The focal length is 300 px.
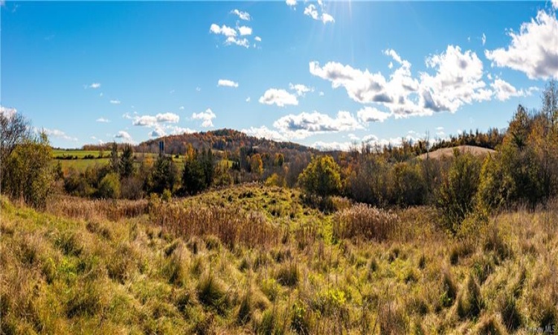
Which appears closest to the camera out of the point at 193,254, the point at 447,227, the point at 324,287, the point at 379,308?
the point at 379,308

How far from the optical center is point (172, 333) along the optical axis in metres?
3.57

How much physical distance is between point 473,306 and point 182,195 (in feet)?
150

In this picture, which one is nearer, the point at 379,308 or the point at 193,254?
the point at 379,308

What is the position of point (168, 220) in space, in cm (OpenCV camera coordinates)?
(-337, 162, 906)

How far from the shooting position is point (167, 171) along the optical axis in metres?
49.0

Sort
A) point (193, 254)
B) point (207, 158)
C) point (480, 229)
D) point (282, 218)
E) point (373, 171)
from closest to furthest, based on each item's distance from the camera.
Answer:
point (193, 254) < point (480, 229) < point (282, 218) < point (373, 171) < point (207, 158)

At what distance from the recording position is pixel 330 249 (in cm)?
759

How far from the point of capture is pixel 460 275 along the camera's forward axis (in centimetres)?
548

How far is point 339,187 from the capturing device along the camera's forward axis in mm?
36656

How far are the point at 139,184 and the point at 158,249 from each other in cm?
4650

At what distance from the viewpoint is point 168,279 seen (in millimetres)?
4754

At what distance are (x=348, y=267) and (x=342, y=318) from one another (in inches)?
91.8

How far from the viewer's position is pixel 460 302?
4.42 m

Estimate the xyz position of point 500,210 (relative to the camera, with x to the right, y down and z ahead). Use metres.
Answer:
(8.80, 1.70, 11.82)

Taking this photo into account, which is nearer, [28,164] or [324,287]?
[324,287]

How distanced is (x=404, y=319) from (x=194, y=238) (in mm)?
4778

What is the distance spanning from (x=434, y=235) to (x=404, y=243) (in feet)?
3.37

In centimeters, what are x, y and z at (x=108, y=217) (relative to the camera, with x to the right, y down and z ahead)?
(-573, 169, 1002)

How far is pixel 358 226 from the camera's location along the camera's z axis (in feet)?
35.2

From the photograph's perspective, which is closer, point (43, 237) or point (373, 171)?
point (43, 237)

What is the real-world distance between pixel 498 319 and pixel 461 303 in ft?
1.80

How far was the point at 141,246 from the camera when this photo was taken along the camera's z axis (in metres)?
5.84
